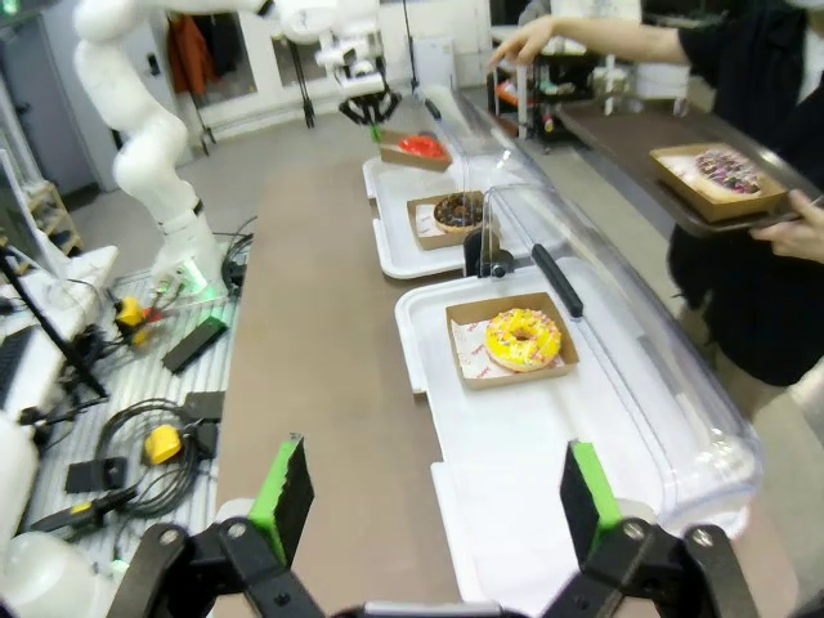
where is the donut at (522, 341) relative to the camera? answer as x, y, z in m, using x forward, y right, z up.
(0.561, 0.134, -0.027)
